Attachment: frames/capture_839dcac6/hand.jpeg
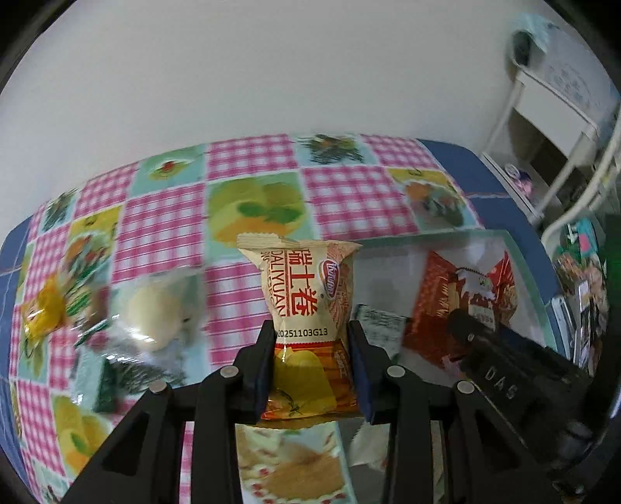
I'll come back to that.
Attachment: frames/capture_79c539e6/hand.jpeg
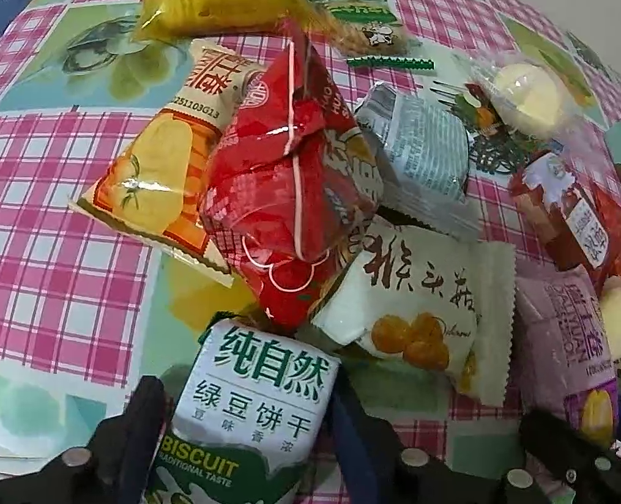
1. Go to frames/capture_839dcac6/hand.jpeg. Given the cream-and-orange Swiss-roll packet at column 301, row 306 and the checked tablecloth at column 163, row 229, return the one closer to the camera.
The cream-and-orange Swiss-roll packet is closest.
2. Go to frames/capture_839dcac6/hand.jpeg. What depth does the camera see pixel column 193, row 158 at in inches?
Close to 11.5 inches.
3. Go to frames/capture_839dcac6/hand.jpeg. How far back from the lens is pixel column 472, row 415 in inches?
Estimated at 2.0 inches.
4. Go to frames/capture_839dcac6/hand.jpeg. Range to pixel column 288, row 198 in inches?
Roughly 10.6 inches.
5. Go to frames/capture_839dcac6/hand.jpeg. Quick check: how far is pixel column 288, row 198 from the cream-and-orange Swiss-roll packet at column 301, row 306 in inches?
That's roughly 7.8 inches.
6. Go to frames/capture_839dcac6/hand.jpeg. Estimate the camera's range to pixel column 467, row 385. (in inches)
Estimated at 2.5 inches.
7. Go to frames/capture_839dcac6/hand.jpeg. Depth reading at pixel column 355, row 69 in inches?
The depth is 10.5 inches.
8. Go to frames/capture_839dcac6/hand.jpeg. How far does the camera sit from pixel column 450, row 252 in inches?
10.0 inches.
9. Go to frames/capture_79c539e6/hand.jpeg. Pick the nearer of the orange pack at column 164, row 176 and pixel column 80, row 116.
Going with the orange pack at column 164, row 176.
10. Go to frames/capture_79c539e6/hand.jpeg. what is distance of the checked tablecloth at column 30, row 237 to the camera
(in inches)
4.9 inches from the camera.
